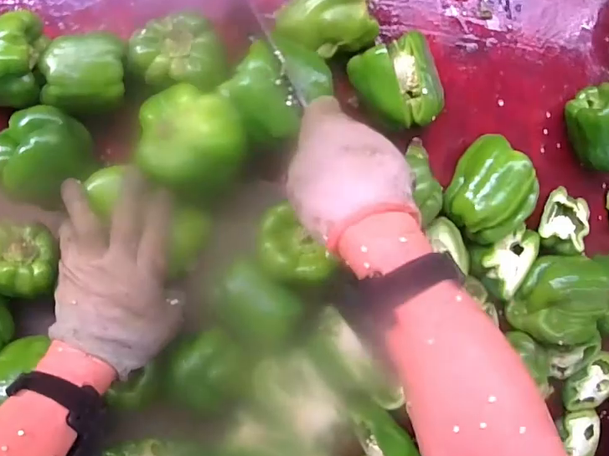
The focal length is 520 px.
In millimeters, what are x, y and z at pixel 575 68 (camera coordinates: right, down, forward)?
(330, -177, 530)

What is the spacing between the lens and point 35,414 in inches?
11.58

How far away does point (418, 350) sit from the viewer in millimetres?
278

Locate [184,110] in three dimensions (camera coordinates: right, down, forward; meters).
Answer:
(-0.091, -0.091, 0.383)

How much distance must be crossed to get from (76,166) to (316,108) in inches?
7.62

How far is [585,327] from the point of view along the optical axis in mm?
465

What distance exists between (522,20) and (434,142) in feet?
0.619

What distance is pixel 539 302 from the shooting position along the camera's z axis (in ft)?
1.608

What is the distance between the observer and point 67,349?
35.0cm

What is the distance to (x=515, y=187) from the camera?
0.438 m

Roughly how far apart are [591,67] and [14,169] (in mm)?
623

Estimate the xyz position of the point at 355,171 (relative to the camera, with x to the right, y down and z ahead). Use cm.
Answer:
(3.4, -3.7, 34.3)

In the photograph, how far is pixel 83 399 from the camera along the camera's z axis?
0.322 metres

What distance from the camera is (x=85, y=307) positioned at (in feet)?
1.197

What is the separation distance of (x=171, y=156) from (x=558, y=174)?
1.373 ft

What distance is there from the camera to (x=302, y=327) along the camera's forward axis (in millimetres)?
450
